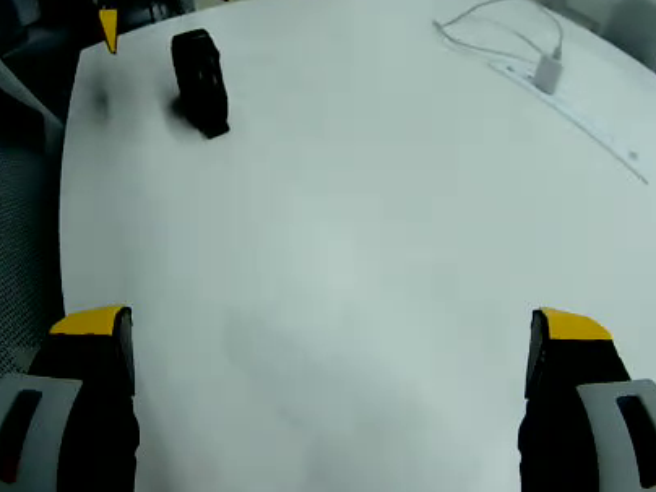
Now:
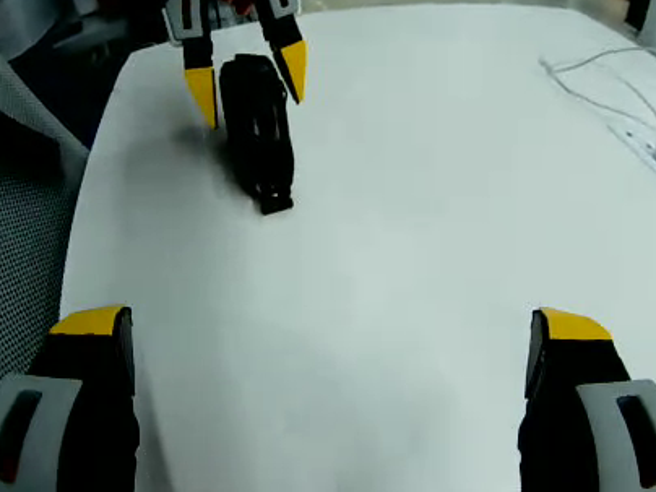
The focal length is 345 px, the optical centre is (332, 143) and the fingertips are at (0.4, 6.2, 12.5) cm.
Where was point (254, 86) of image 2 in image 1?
[197, 50]
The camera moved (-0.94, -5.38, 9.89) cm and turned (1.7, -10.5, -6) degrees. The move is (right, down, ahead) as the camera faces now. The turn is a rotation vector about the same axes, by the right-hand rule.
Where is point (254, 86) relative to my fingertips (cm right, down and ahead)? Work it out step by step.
In image 1: (197, 50)
Lens distortion: too large to triangulate
Estimated depth ≈ 22.3 cm
Right of the camera ≈ -5.2 cm
Down from the camera ≈ -3.8 cm
Offset = (right, down, depth) - fingertips = (-5.2, -3.8, 22.3) - (0.4, 6.2, 12.5) = (-5.6, -10.0, 9.8) cm
Would closing now pinch that exact spot? no
